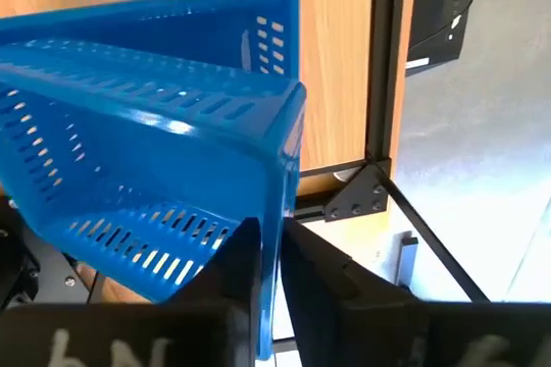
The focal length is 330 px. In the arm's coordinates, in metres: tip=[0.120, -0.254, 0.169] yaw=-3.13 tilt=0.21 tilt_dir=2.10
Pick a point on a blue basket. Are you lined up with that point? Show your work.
Blue basket: at (141, 153)
Spot straight below the gripper: (263, 237)
Offset right in the picture: about -0.051 m
Offset up in the picture: about -0.004 m
Picture right, in the arm's axes = (cos(yaw), sin(yaw)) = (cos(-3.13), sin(-3.13)) = (-1.000, -0.012)
Picture up, in the arm's axes = (-sin(yaw), cos(yaw)) = (0.012, -1.000)
Move = offset right * picture right + offset up * picture up = -0.051 * (-1.000, -0.012) + (-0.004) * (0.012, -1.000) = (0.051, 0.005) m
Target = tip + move = (0.120, -0.254) + (0.051, 0.005) = (0.171, -0.249) m
Distance to move = sqrt(0.051^2 + 0.005^2) = 0.051 m
Lined up (within 0.02 m)? 0.051 >= 0.02, so no
